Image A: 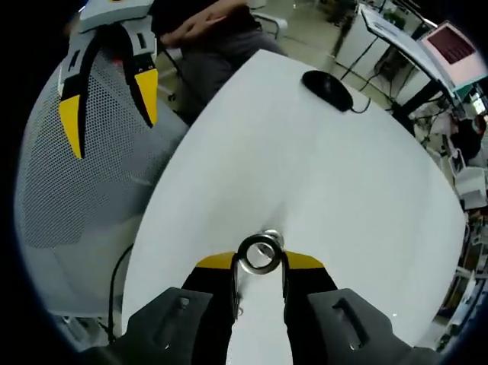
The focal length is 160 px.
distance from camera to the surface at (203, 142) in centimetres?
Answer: 23.8 centimetres.
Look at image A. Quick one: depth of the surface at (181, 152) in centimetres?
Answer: 23.5 centimetres.
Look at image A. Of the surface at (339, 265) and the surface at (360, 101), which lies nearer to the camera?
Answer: The surface at (339, 265).
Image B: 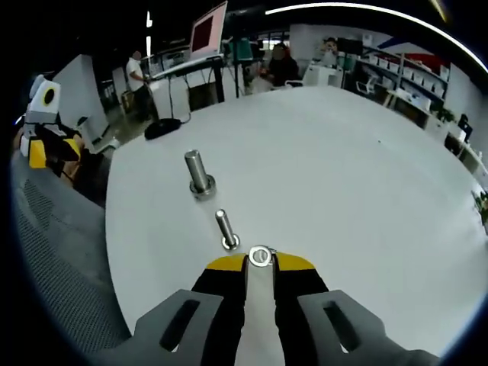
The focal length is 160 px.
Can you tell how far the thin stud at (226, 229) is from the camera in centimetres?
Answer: 13.5 centimetres.
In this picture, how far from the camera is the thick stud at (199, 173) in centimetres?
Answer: 18.9 centimetres.
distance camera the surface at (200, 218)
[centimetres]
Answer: 19.2 centimetres.
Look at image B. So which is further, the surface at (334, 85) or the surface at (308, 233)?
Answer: The surface at (334, 85).
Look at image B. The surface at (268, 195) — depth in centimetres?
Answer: 21.5 centimetres.
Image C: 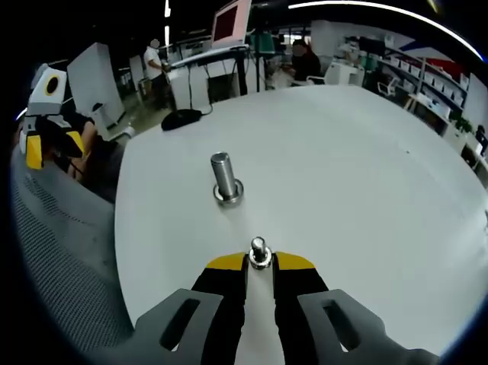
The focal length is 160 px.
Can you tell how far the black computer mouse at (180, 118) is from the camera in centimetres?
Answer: 35.1 centimetres.
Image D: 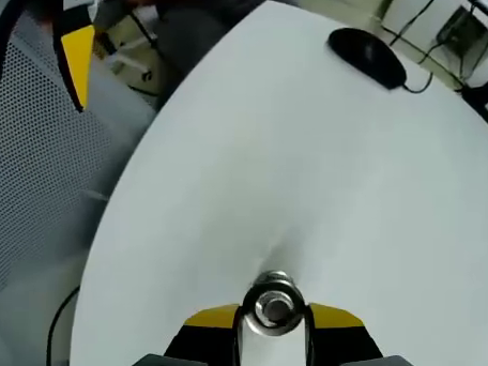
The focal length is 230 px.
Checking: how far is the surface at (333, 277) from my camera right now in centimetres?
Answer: 18.0 centimetres.
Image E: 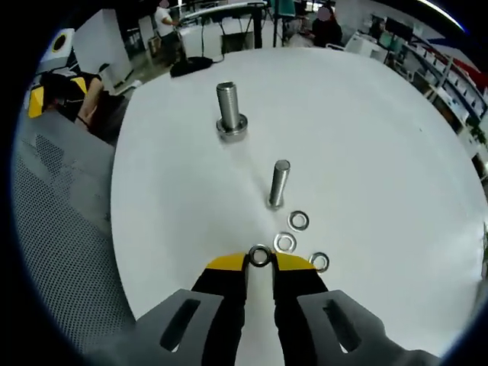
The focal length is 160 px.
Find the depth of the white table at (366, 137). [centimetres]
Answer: 18.6 centimetres.
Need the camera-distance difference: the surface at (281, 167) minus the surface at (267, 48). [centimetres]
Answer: -30.4 centimetres.
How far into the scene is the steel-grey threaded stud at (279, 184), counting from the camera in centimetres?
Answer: 10.6 centimetres.
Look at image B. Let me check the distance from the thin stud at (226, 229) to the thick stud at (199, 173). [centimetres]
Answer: 8.5 centimetres.
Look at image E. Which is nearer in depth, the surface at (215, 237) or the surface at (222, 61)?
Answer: The surface at (215, 237).
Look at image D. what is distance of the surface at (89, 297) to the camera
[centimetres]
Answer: 19.0 centimetres.
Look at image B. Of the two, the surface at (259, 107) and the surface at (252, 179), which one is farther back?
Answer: The surface at (259, 107).
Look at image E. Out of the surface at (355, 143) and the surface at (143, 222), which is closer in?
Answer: The surface at (143, 222).
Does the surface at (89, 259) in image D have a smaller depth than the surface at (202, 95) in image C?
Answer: Yes.
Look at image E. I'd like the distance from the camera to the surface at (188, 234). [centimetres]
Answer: 13.3 centimetres.
